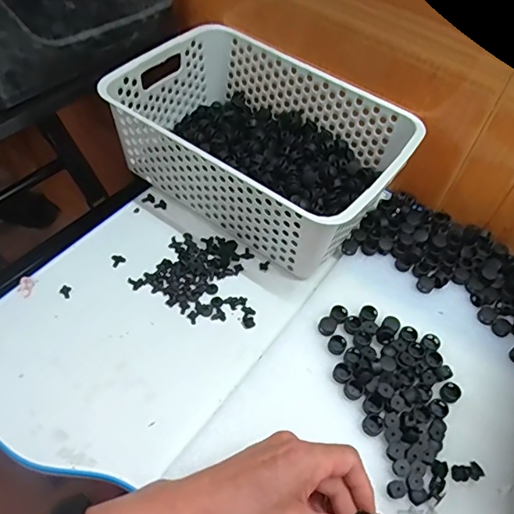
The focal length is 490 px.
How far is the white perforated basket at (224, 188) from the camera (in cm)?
56.7
